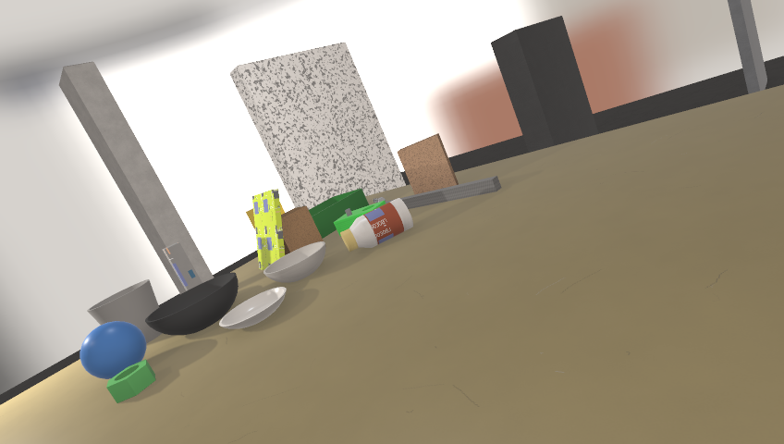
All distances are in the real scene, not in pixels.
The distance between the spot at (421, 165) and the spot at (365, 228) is 20.9 cm.
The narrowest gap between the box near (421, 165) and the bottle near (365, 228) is 12.6 cm.
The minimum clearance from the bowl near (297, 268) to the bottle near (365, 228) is 2.7 cm.
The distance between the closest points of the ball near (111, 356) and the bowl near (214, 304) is 1.1 cm.
